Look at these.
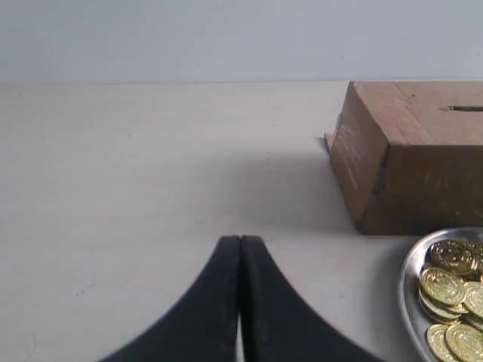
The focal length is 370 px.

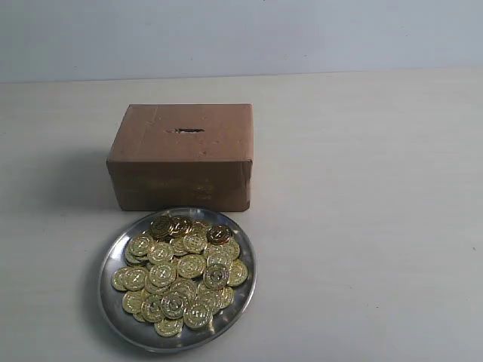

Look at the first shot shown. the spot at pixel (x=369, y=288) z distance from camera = 31.9 centimeters
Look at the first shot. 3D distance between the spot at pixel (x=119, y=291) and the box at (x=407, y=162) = 26.6 centimeters
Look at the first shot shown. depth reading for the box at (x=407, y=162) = 31.6 centimeters
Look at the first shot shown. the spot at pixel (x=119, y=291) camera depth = 31.3 centimeters
